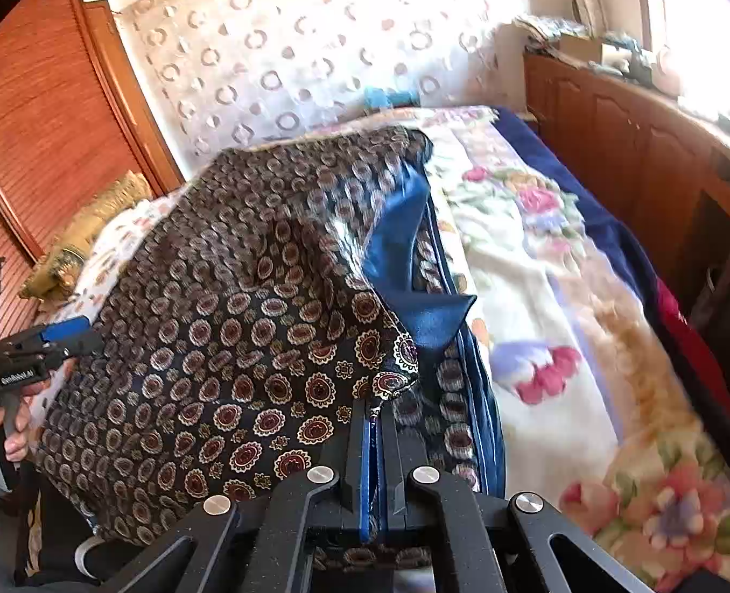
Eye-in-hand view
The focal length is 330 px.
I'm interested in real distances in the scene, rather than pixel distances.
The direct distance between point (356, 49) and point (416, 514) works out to 2.094 m.
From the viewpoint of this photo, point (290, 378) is 0.142 m away.
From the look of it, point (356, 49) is 1.558 m from the camera.
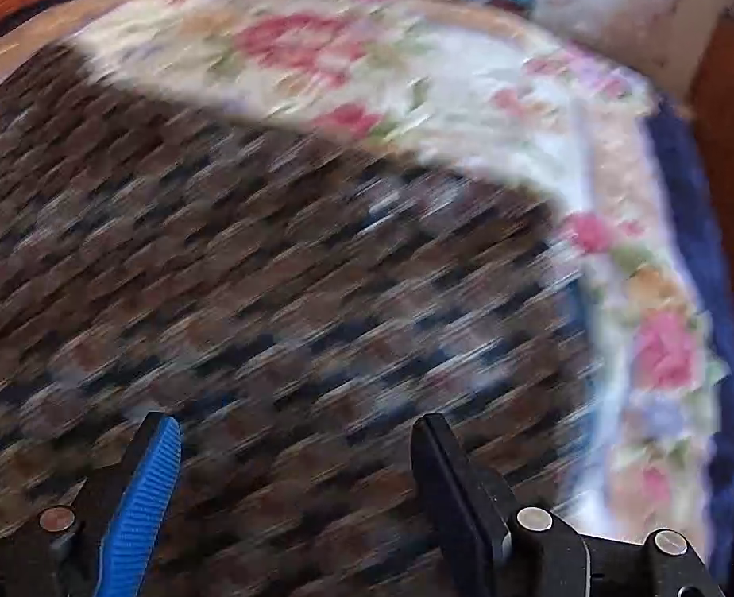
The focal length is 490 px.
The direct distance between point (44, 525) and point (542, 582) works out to 0.080 m.
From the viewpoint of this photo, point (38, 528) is 0.063 m away.
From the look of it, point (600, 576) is 0.070 m from the camera.
